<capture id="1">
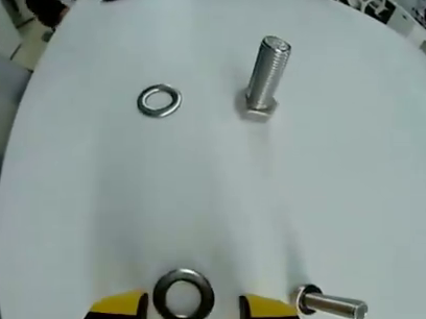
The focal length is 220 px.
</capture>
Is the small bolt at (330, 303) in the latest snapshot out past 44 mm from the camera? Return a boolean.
True
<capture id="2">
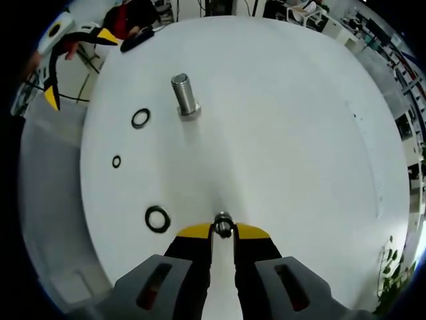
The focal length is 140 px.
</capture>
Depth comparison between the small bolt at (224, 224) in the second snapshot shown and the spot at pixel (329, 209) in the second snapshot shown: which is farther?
spot at pixel (329, 209) in the second snapshot shown
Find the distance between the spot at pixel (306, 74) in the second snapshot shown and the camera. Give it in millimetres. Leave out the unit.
213
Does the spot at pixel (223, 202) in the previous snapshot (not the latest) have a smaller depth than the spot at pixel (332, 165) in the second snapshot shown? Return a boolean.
True
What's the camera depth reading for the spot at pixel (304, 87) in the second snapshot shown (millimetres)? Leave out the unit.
203
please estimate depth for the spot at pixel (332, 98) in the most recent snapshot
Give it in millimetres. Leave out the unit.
202
